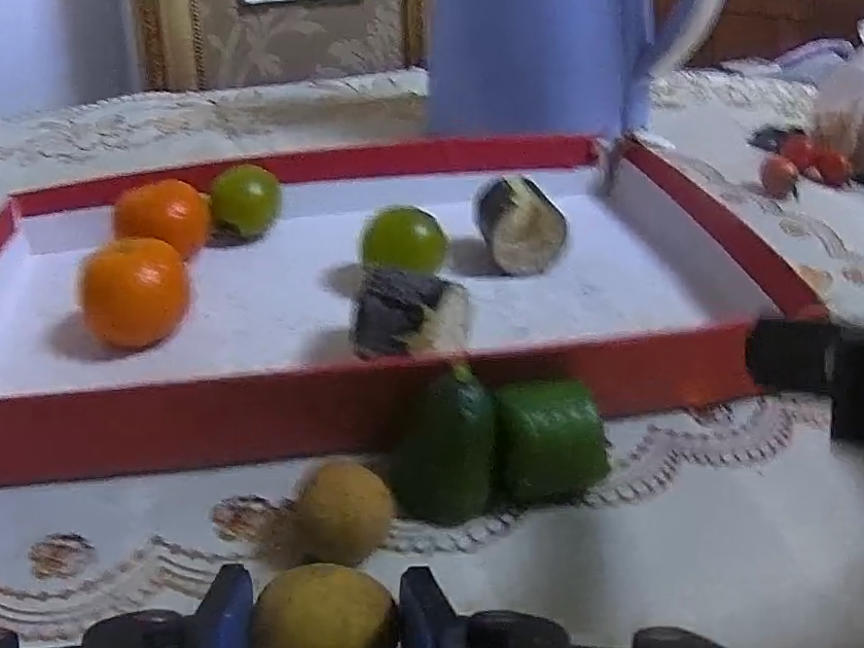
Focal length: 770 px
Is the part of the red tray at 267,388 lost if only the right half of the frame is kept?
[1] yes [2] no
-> 1
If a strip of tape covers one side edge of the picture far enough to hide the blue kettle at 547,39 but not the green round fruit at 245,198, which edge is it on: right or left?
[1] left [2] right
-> 2
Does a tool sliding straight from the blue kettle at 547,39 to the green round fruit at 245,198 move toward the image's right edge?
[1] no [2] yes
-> 1
